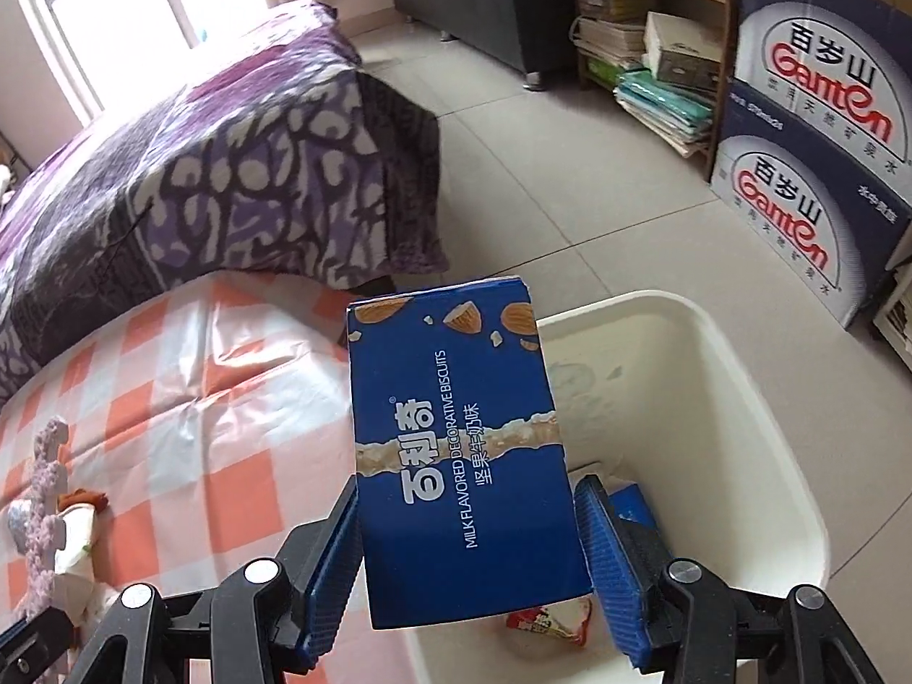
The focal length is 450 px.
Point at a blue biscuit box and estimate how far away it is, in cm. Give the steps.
Location: (465, 496)
Edge pixels: (357, 469), (559, 436)
Apparent size = √((559 - 357)² + (469 - 436)²) = 205 px
True size ≈ 5.2 cm
Distance from the camera = focal length · true size / apparent size = 450 · 5.2 / 205 = 11.4 cm
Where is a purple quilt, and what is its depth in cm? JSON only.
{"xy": [285, 160], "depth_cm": 36.8}
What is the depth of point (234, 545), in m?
0.225
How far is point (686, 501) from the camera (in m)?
0.346
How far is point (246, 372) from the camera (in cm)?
30.0
